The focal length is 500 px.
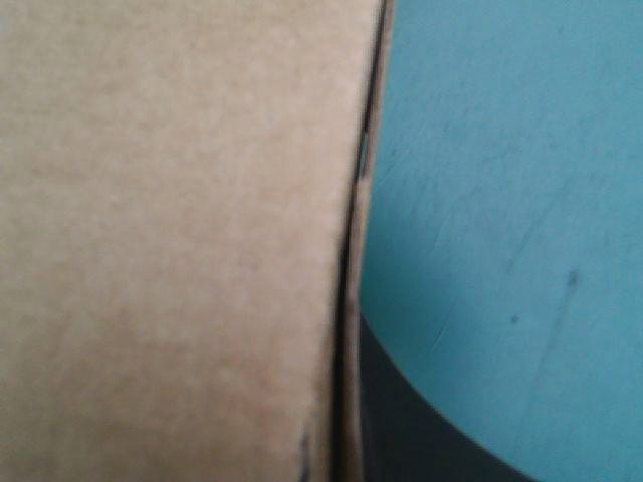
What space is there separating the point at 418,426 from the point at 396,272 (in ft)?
0.692

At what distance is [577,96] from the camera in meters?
0.276

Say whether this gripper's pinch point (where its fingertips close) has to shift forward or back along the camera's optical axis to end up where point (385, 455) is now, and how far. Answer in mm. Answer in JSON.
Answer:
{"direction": "back", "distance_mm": 57}

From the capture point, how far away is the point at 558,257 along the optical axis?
0.269 metres

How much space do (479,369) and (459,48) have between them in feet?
0.595

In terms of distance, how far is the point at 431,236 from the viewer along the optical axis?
281 mm

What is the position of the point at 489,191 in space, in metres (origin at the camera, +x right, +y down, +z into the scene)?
(0.095, -0.015, 0.278)

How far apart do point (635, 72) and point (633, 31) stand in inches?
0.94

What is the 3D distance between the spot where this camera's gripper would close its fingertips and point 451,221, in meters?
0.176

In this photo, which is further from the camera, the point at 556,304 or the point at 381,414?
the point at 556,304

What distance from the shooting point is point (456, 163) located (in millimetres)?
283

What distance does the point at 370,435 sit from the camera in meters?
0.072

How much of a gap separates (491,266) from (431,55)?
0.416 ft

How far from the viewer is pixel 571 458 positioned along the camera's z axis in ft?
0.848

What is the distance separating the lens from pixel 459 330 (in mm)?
273

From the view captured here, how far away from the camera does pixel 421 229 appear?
0.927ft

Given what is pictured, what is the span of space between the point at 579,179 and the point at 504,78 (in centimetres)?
6.9

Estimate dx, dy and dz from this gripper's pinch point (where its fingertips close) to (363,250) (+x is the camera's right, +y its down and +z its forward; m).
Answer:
(0.024, -0.013, 0.164)

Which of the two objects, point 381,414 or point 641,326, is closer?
point 381,414

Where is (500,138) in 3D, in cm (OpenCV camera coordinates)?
(10.2, -4.5, 28.0)

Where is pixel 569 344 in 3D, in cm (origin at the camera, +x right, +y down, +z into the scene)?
(13.1, 6.7, 26.3)

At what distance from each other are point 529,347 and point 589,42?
0.562 ft

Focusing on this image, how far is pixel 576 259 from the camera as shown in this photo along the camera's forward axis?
26.7cm

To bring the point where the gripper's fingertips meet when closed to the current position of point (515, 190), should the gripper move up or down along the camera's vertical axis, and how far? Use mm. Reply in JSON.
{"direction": "up", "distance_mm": 47}

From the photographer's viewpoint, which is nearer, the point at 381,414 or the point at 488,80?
the point at 381,414
